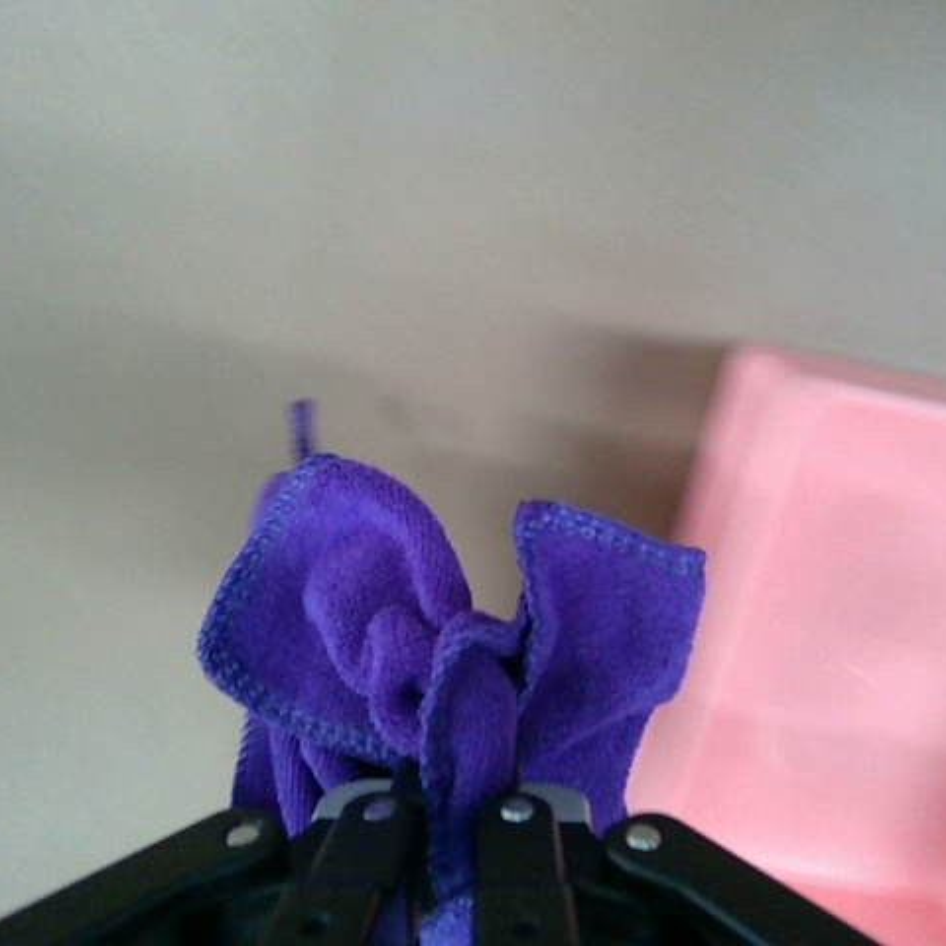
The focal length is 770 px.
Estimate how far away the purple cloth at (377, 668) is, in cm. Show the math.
Real span ~ 8.7 cm
Opposite edges: (215, 600), (626, 774)
Span in pixels = sqrt((626 - 215)**2 + (774 - 600)**2) = 446 px
Depth = focal length * real span / span in pixels = 770 * 8.7 / 446 = 15.0 cm
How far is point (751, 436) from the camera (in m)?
0.346
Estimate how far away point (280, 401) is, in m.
0.344
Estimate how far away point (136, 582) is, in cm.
38.3
